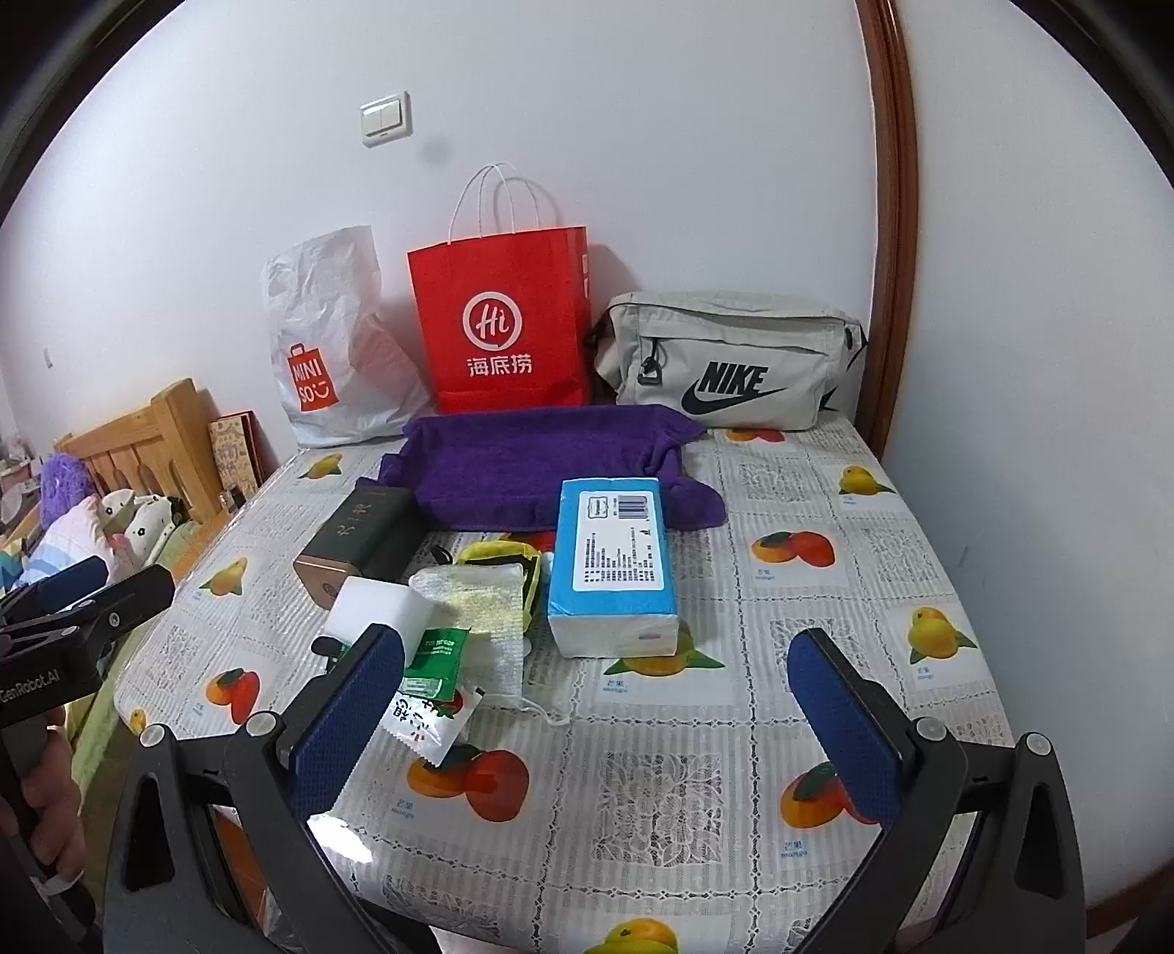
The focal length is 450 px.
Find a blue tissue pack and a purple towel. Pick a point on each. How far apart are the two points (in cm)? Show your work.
Blue tissue pack: pixel (613, 597), depth ~ 30.4 cm
Purple towel: pixel (478, 472), depth ~ 54.2 cm
Gap in the image plane ~ 18.6 cm
Depth gap = 54.2 - 30.4 = 23.8 cm
Distance = sqrt(gap in the image plane**2 + depth gap**2) = sqrt(18.6**2 + 23.8**2) = 30.2 cm
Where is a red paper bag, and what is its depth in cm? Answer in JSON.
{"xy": [503, 306], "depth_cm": 55.3}
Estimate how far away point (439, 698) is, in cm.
25.0
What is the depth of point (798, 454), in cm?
54.9
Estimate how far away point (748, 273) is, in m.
0.61
